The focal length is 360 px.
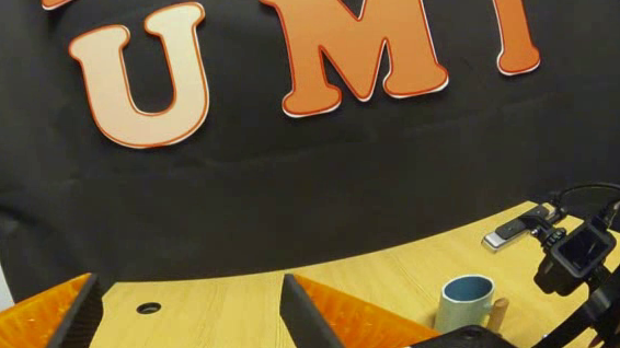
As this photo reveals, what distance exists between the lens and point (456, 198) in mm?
773

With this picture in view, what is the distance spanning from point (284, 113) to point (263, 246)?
13.04 inches

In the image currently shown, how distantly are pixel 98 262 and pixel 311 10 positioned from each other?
0.82 meters

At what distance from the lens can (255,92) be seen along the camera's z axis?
66.1 cm

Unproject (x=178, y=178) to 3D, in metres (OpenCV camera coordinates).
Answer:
(-0.275, 0.016, 0.691)

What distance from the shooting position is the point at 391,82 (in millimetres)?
683

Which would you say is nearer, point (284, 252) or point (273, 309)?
point (273, 309)

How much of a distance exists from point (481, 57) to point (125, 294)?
100.6cm

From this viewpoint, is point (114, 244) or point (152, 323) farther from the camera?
point (114, 244)

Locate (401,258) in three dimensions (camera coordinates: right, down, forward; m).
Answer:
(0.210, 0.209, 0.726)

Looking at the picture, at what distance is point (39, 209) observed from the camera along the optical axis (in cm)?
65.0

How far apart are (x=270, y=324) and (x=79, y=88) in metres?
0.69

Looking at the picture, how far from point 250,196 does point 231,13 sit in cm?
43.3

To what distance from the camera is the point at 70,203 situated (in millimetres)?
669

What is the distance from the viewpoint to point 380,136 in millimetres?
709

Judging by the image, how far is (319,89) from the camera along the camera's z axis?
66.8 centimetres

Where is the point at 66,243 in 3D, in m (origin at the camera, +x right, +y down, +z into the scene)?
(-0.573, 0.223, 0.687)

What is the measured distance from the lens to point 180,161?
2.236 ft

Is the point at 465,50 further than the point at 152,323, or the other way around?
the point at 465,50

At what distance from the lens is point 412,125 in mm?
710

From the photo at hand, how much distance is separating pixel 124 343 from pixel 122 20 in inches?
29.81
